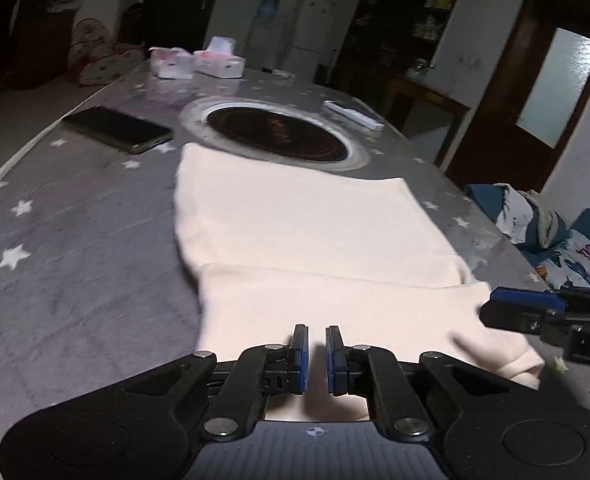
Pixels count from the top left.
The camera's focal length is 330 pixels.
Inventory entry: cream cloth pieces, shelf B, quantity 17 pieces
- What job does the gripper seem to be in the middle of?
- It seems to be folding a piece of cream cloth on the table.
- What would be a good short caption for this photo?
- Robot gripper beside folded cream cloth on a starry table
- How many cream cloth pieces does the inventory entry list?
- 17 pieces
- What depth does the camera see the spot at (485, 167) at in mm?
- 2305 mm
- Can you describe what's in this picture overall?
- A piece of cream fabric lies partly folded on a grey table patterned with white stars, with black gripper jaws in the foreground. A dark phone, a round dark inset panel and a couple of pink and white packages sit further back. Behind the table are wooden furniture, a door with a pale glass panel and a blue seat with cloth on it.
